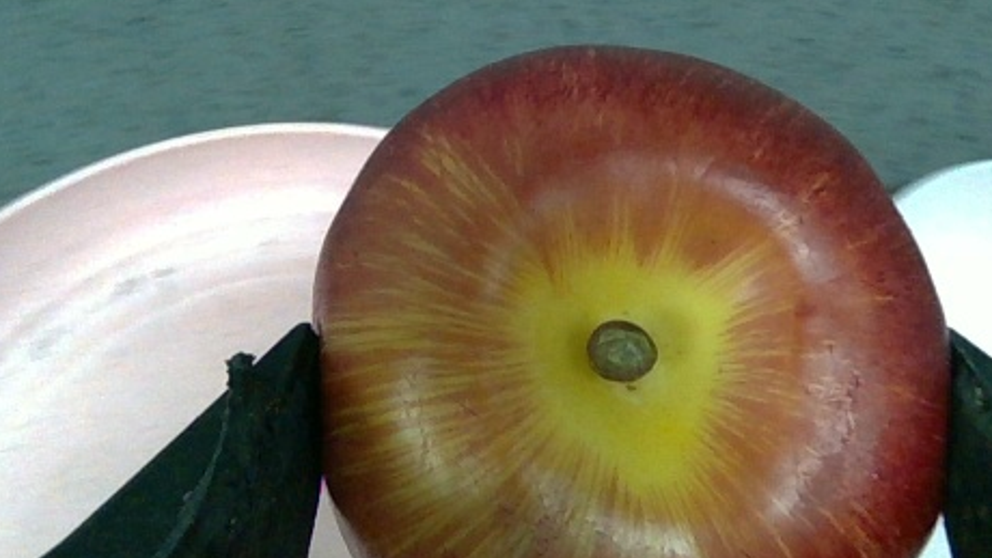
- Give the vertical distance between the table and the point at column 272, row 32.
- 0.0 cm
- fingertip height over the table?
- 12.2 cm
